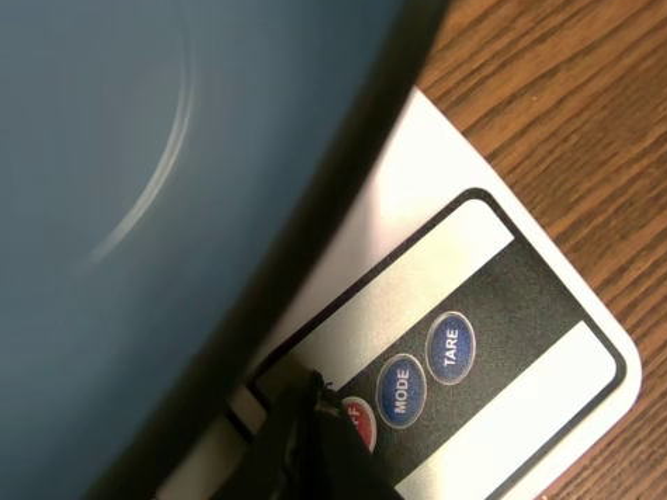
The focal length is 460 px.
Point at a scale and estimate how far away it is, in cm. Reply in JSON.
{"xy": [471, 350], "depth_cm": 10.0}
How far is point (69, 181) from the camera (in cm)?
10.8
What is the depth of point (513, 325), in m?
0.10
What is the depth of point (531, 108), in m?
0.13
